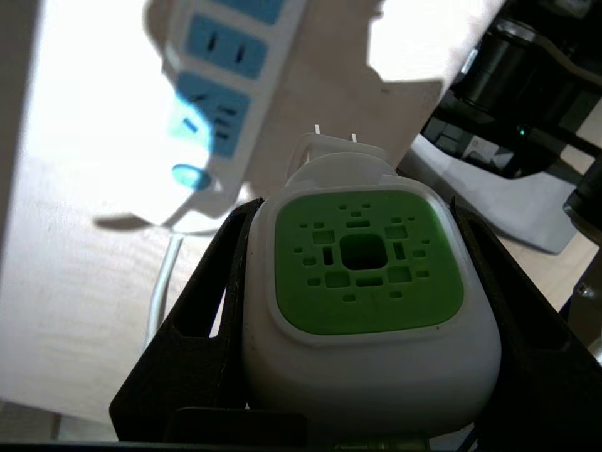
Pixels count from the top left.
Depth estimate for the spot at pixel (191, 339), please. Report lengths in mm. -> 77 mm
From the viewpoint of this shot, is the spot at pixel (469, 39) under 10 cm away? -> Nope
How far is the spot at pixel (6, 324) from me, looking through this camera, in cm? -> 32.2 cm
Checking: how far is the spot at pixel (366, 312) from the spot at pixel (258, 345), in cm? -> 2.1 cm
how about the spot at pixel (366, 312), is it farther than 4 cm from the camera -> Yep
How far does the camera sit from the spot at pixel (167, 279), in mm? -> 305 mm
